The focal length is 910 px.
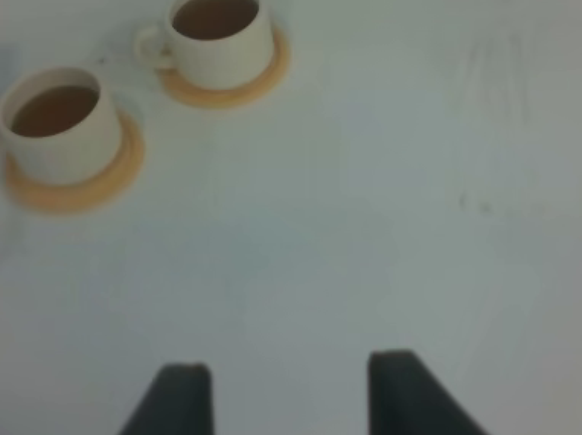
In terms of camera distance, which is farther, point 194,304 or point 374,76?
point 374,76

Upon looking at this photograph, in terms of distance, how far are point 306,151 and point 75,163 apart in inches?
4.51

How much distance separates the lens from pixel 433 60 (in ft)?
1.602

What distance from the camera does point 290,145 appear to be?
0.462 m

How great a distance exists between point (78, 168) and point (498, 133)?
0.678 ft

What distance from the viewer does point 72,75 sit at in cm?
45.2

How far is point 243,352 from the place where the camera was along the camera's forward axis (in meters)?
0.392

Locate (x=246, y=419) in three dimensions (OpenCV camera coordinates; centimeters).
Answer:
(-1.8, 8.1, 37.4)

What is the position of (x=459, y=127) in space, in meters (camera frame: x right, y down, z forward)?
(0.083, -0.045, 0.458)

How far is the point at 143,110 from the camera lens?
488mm

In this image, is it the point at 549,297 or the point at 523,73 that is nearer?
the point at 549,297

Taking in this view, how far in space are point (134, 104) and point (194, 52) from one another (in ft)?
0.164

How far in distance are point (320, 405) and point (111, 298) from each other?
0.109 m

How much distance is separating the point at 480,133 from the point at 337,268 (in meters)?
0.105

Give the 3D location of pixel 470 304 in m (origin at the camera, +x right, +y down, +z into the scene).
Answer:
(0.076, 0.037, 0.396)

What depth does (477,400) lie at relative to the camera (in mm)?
369

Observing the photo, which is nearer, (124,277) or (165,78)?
(124,277)

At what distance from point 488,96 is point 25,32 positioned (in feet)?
0.894

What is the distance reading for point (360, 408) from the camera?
372 mm

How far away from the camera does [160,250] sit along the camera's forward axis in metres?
0.430

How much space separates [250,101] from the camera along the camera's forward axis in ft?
1.587
